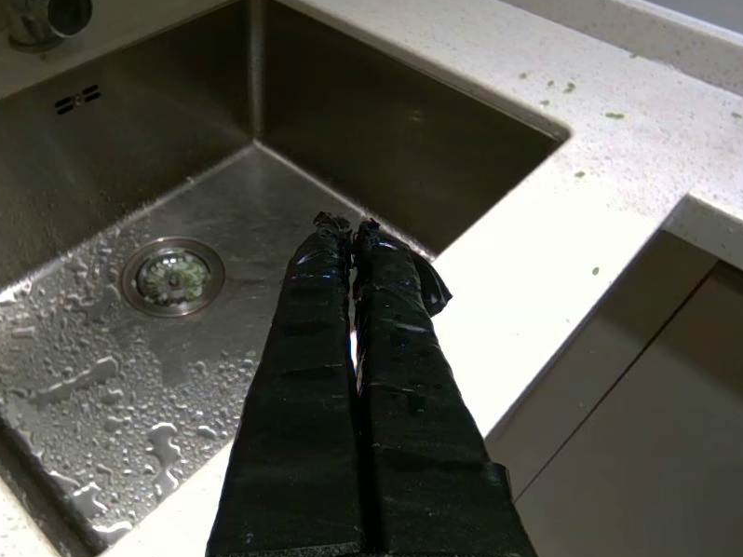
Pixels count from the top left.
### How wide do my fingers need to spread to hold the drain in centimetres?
11.4 cm

